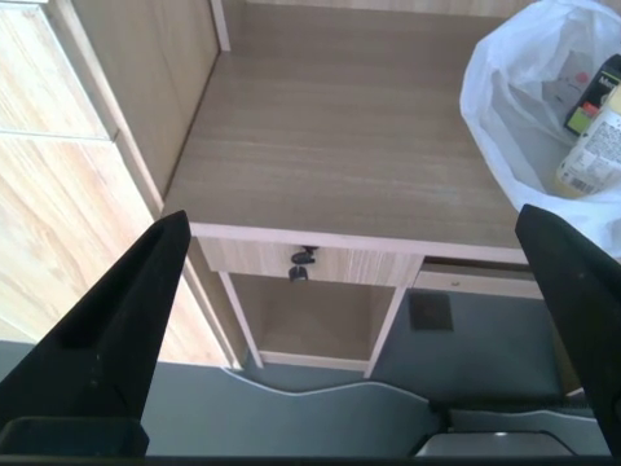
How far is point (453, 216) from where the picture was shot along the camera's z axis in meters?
0.50

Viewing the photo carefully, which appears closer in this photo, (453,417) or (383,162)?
(383,162)

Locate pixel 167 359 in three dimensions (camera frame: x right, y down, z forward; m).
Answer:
(-0.333, 0.294, 0.996)

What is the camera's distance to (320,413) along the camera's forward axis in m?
1.03

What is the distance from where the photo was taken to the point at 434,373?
1088 mm

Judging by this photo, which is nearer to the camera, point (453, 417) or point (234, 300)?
point (234, 300)

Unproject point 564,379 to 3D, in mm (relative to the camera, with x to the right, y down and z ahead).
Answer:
(629, 364, 1061)

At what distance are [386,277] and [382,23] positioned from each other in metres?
0.43

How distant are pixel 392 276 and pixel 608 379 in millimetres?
493

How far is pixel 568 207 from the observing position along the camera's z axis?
0.42m

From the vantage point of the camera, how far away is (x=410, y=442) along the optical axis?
0.99 metres

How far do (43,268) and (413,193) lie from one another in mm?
552

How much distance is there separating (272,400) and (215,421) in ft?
0.46

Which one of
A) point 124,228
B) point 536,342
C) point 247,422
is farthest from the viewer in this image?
point 536,342

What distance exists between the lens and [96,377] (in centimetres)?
7.8

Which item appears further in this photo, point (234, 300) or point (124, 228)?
point (234, 300)

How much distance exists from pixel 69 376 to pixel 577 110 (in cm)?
64.4

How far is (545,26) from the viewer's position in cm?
55.5

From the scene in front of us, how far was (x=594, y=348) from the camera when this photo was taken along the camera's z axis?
9.4 cm

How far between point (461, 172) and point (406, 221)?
0.11 m

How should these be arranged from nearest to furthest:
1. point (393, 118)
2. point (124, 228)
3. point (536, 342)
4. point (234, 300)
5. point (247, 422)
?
point (124, 228) → point (393, 118) → point (234, 300) → point (247, 422) → point (536, 342)

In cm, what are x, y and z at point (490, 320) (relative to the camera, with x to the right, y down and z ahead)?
(49.1, 24.0, 117.6)

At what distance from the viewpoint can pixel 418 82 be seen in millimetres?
637
